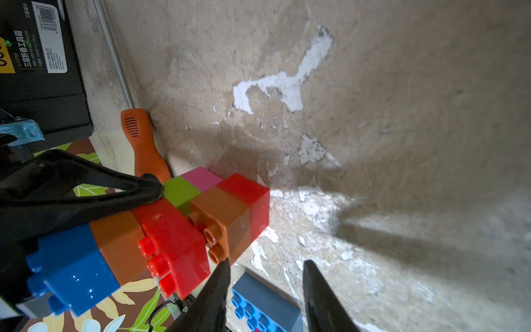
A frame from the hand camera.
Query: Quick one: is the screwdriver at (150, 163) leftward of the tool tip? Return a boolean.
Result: True
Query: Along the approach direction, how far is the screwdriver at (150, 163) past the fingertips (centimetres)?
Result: About 10.6 cm.
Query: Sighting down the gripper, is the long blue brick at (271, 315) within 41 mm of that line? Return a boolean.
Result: False
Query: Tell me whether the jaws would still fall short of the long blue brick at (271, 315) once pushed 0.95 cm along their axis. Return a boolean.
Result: True
